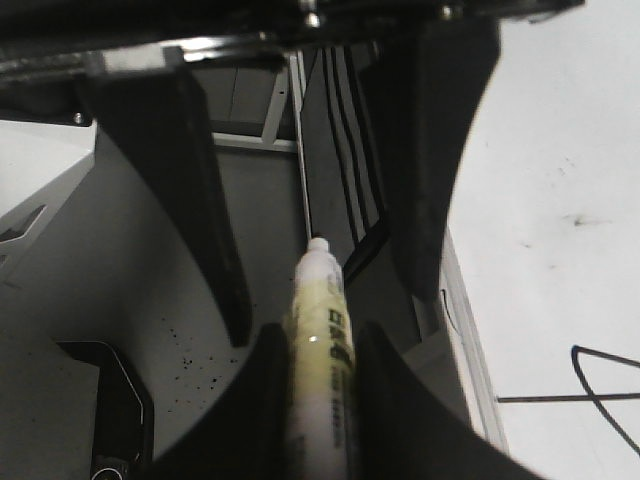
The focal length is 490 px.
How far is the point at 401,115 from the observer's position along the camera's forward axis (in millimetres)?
129

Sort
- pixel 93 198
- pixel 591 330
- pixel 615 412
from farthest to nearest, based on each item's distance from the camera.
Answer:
pixel 93 198 > pixel 591 330 > pixel 615 412

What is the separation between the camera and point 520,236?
33.5 centimetres

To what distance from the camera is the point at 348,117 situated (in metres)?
0.650

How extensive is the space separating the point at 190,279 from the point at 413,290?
1.170 meters

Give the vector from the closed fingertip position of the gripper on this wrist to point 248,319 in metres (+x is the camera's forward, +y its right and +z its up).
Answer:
(0.007, -0.020, 0.009)

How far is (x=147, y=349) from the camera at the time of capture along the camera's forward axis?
113.2 centimetres

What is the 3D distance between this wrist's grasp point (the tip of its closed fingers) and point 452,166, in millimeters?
57

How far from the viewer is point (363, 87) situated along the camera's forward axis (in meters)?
0.158

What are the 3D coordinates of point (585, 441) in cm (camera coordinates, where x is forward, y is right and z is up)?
(27.6, 14.6, -11.8)

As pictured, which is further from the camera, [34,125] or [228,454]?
[34,125]

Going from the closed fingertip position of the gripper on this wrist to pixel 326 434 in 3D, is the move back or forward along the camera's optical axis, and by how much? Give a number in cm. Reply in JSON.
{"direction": "back", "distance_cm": 2.4}

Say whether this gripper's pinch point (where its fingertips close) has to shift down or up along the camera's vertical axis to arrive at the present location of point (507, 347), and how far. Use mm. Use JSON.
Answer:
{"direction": "down", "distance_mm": 43}

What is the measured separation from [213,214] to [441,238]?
60 mm

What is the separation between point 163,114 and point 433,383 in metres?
0.313

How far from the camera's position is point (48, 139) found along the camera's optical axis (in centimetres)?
43.9

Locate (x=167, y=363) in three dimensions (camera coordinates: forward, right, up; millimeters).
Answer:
(1127, -358, -306)

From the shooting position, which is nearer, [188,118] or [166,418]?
[188,118]

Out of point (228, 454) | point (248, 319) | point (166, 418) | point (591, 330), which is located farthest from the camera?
point (166, 418)

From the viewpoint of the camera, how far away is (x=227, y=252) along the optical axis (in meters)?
0.115

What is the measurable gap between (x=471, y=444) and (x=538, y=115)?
34.4 cm

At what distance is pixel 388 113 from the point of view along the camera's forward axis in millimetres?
138

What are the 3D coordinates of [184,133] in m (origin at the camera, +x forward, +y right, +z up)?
(0.103, -0.029, 0.020)

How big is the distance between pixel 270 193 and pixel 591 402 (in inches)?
46.62

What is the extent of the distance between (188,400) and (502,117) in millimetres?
963

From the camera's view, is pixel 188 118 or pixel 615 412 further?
pixel 615 412

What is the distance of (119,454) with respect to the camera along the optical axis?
0.915m
